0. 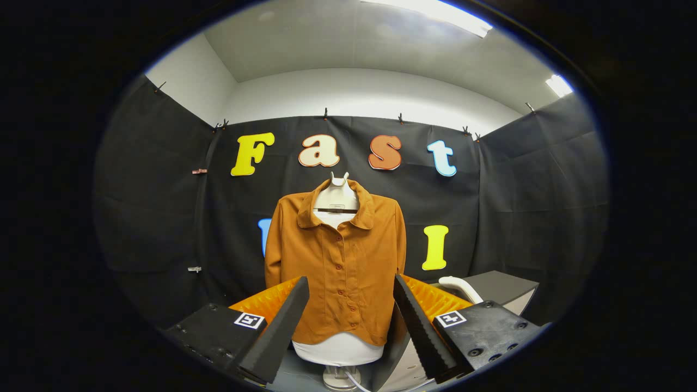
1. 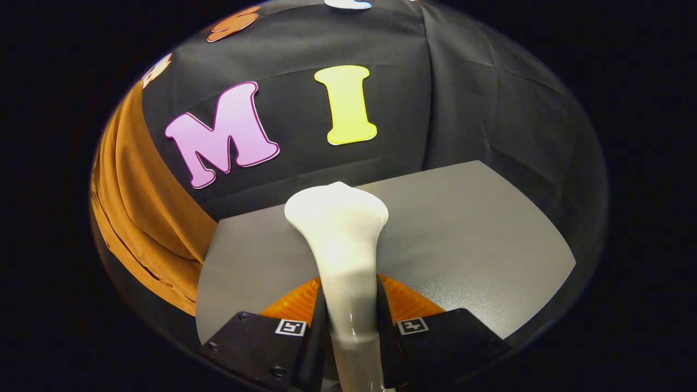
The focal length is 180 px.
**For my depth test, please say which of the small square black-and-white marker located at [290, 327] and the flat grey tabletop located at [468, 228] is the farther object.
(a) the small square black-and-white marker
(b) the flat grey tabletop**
(b)

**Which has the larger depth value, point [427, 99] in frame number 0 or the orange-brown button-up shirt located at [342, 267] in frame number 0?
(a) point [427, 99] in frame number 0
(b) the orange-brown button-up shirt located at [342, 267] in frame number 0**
(a)

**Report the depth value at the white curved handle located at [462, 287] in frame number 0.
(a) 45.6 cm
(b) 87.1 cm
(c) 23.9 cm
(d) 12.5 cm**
(a)

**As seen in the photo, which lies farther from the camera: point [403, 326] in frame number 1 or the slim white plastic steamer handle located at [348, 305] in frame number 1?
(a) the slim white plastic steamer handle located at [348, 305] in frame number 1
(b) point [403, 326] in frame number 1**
(a)

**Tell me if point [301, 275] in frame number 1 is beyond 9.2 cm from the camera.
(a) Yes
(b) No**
(a)

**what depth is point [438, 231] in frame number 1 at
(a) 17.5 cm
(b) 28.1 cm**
(a)

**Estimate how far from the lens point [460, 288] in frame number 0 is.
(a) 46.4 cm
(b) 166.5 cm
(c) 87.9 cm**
(a)

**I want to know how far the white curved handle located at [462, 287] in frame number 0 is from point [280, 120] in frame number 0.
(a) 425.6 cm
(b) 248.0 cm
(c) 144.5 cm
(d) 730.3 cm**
(c)

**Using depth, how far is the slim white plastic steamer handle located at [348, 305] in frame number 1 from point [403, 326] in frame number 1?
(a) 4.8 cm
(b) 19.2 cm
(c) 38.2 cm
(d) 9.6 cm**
(a)

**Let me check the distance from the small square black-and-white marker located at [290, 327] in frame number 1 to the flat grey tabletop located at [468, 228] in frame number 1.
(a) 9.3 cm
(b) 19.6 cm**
(b)

